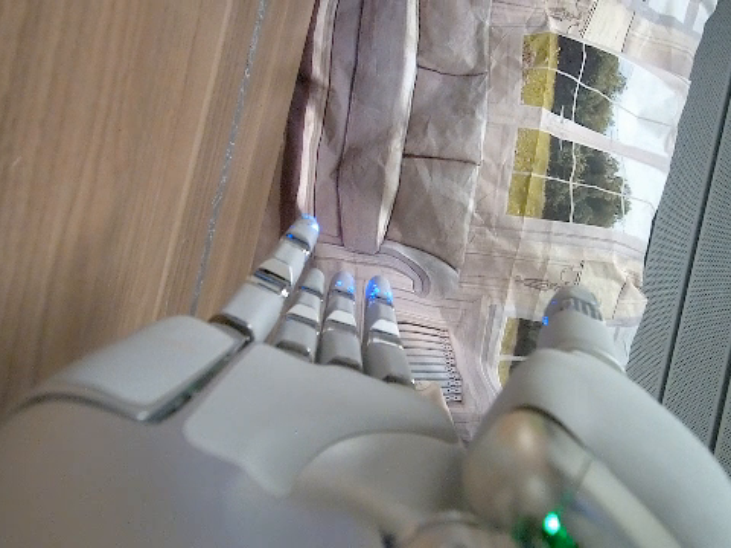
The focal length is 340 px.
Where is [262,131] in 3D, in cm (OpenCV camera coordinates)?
(-13.7, -17.6, 46.7)

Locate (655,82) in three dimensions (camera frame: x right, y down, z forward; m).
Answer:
(0.636, -0.386, 0.730)

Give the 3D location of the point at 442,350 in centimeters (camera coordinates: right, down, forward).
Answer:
(15.0, 13.9, 64.8)

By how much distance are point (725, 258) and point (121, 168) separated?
1775 millimetres

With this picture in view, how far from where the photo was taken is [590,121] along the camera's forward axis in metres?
0.681

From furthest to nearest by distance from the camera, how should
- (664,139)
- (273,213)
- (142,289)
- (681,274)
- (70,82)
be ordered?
1. (681,274)
2. (664,139)
3. (273,213)
4. (142,289)
5. (70,82)

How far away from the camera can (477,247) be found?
661mm

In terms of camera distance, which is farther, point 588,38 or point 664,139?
point 664,139

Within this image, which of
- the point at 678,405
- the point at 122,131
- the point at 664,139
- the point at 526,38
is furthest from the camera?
the point at 678,405

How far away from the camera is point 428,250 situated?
681mm

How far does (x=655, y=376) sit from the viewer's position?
4.232 feet

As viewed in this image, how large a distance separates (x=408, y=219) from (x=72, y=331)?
1.844 ft

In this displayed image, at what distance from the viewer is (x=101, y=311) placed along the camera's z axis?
204mm

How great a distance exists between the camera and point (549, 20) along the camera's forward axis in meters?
0.688

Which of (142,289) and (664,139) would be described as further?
(664,139)

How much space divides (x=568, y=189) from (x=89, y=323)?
0.731 metres

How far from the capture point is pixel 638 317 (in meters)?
0.704

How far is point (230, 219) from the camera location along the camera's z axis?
41.6cm

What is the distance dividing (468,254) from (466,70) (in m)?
0.346

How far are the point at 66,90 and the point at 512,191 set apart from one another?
25.28 inches

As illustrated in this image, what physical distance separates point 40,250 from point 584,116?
831 millimetres

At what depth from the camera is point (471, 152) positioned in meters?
0.639

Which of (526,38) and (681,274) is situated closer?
(526,38)
